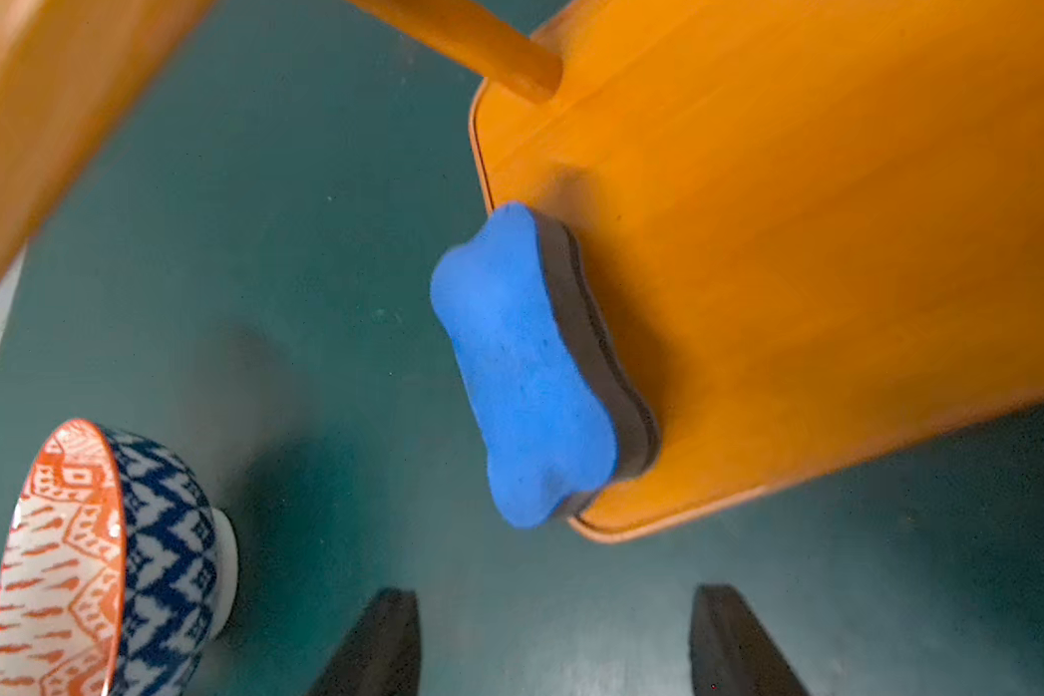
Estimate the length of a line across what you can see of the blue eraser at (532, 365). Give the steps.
Actual span: about 6.9 cm
Edges: (475, 235), (590, 498)
Apparent span = sqrt((590 - 475)^2 + (498 - 235)^2) = 287 px
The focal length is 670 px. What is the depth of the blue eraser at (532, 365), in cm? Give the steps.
Depth = focal length * actual span / apparent span = 670 * 6.9 / 287 = 16.1 cm
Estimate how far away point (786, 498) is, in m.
0.147
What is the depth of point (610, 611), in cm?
16.7
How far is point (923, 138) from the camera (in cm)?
14.0
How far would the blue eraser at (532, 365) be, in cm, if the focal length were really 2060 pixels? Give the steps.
Depth = focal length * actual span / apparent span = 2060 * 6.9 / 287 = 49.5 cm
